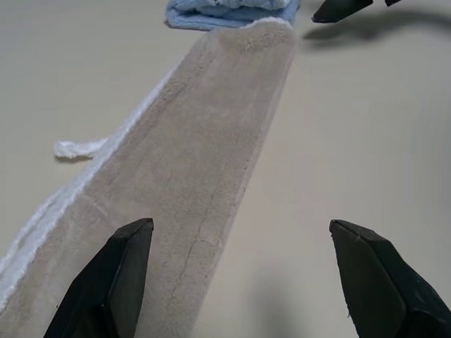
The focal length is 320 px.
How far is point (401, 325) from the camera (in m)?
0.07
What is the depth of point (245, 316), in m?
0.18
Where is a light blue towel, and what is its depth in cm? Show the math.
Pixel: (205, 15)
Opposite edges: (166, 15), (295, 15)
Span in the image = 295 − 166 = 129 px
Actual span ≈ 17.2 cm
Distance = focal length × actual span ÷ span in the image = 320 × 17.2 ÷ 129 = 42.7 cm
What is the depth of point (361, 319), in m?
0.09
